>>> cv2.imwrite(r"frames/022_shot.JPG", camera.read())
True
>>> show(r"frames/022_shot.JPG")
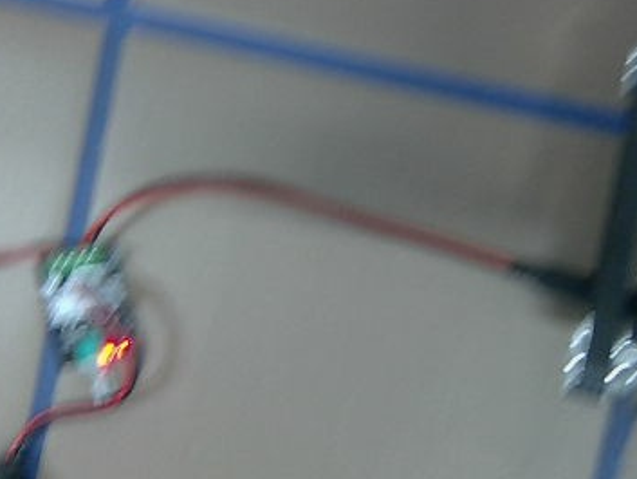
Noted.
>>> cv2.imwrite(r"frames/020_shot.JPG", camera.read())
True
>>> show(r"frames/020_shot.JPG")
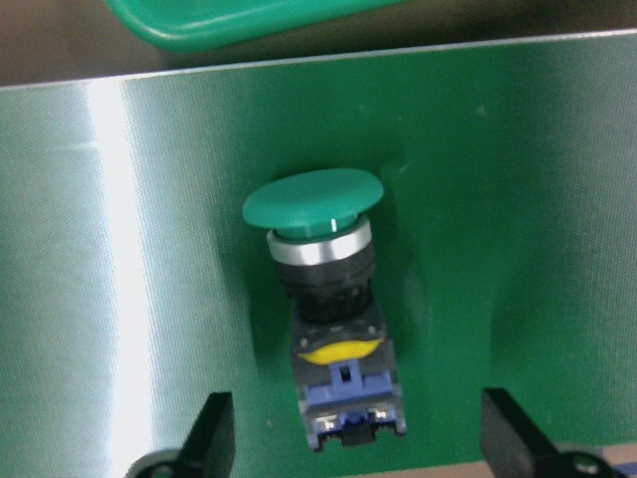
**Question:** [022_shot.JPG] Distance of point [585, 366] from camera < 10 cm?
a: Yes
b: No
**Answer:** b: No

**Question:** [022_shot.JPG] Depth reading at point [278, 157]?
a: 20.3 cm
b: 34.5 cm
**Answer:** b: 34.5 cm

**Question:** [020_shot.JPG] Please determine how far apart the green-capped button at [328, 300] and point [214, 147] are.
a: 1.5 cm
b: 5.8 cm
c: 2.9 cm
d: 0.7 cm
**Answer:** b: 5.8 cm

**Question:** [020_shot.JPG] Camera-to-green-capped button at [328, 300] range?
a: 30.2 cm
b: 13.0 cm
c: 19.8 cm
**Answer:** b: 13.0 cm

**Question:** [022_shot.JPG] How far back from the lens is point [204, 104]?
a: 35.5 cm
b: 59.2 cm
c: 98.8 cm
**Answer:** a: 35.5 cm

